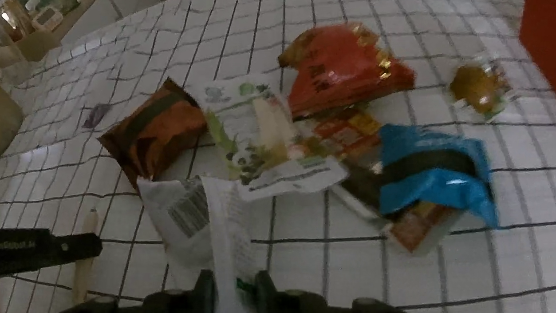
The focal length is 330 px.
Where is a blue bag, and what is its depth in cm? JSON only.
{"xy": [433, 168], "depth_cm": 16.1}
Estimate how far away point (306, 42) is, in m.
0.25
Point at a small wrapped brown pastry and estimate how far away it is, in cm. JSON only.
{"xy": [477, 85], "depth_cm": 20.4}
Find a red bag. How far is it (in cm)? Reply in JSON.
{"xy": [339, 66], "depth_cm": 22.3}
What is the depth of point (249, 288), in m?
0.13
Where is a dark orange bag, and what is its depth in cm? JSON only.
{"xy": [158, 124], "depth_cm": 26.3}
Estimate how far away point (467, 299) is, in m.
0.16
